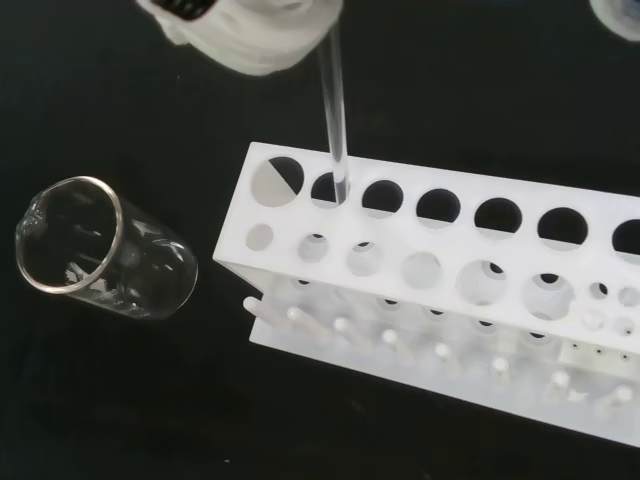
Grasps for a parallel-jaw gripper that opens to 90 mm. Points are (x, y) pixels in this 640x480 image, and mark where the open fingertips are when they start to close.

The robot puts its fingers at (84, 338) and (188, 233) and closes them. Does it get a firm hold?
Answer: No

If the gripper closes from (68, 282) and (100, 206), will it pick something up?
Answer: No

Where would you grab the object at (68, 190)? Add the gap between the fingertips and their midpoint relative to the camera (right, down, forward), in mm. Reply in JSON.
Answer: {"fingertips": [[52, 312], [127, 180]], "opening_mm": 90, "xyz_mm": [-140, 2, 370]}

